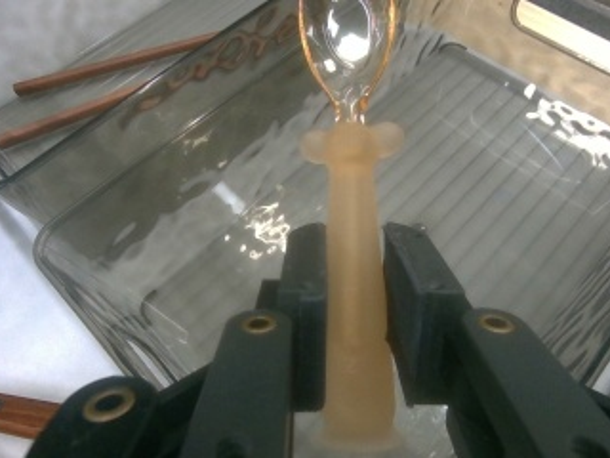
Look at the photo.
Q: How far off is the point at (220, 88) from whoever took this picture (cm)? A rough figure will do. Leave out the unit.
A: 19
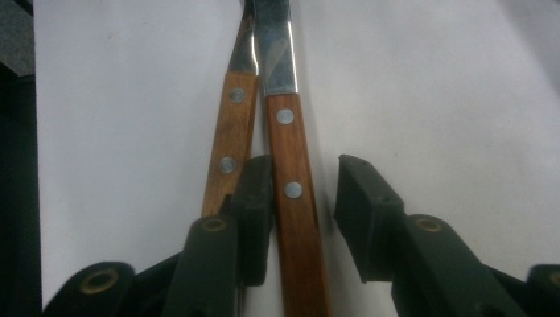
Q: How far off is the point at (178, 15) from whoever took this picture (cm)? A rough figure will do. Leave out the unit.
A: 13
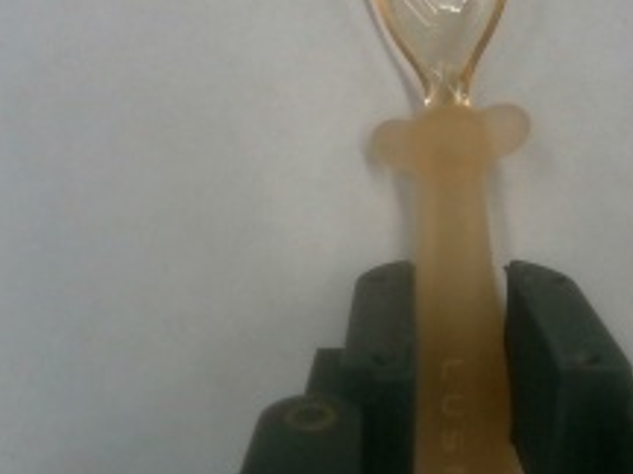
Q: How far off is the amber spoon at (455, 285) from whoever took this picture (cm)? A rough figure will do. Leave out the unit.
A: 9
